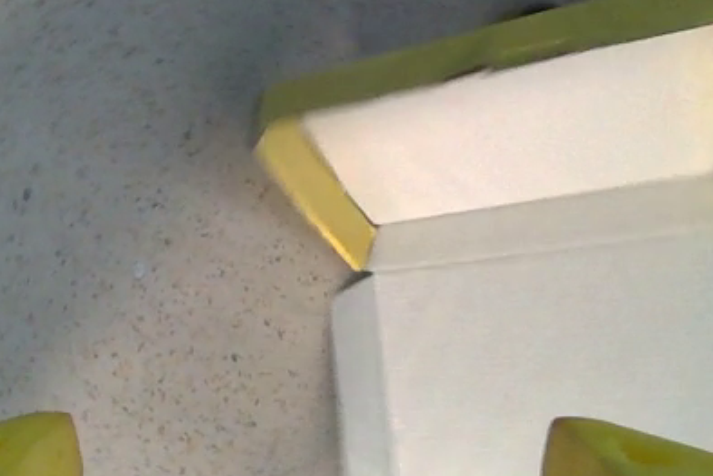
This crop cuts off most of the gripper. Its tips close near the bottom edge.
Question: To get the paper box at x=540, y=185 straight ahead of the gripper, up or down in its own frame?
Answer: down

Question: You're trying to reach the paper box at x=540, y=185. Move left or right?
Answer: right

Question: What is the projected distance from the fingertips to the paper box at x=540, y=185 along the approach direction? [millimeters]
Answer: 267 mm

